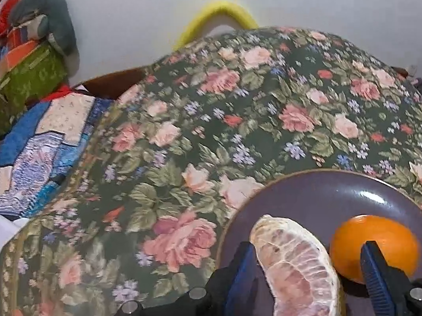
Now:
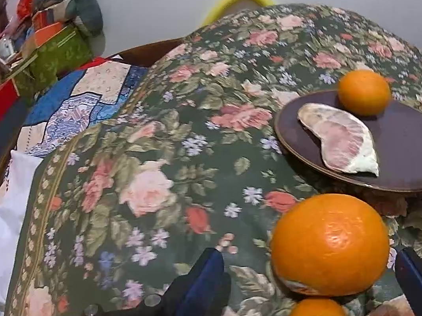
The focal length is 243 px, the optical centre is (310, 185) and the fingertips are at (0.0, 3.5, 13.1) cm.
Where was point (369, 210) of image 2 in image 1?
out of view
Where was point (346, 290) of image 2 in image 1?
out of view
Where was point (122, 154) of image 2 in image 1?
[57, 303]
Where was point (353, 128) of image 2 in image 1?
[318, 287]
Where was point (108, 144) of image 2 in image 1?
[45, 270]
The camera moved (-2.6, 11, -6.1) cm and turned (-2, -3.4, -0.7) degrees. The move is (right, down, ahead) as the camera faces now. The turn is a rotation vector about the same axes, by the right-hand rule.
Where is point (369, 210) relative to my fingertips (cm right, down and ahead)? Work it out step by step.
Same point in image 1: out of view, so can't triangulate
Depth ~ 12.7 cm
Right of the camera = (x - centre x) * depth / focal length = (369 - 310) * 12.7 / 243 = 3.1 cm
Down from the camera = (y - centre y) * depth / focal length = (210 - 185) * 12.7 / 243 = 1.3 cm
Offset = (right, down, depth) - fingertips = (3.1, 1.3, 12.7) - (0.0, 3.5, 13.1) = (3.1, -2.2, -0.4) cm
Would closing now pinch that exact spot? no
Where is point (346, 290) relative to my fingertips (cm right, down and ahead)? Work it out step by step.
Same point in image 1: out of view, so can't triangulate
Depth ~ 11.5 cm
Right of the camera ~ 1.8 cm
Down from the camera ~ 5.4 cm
Offset = (right, down, depth) - fingertips = (1.8, 5.4, 11.5) - (0.0, 3.5, 13.1) = (1.8, 1.9, -1.6) cm
Would closing now pinch that exact spot? maybe
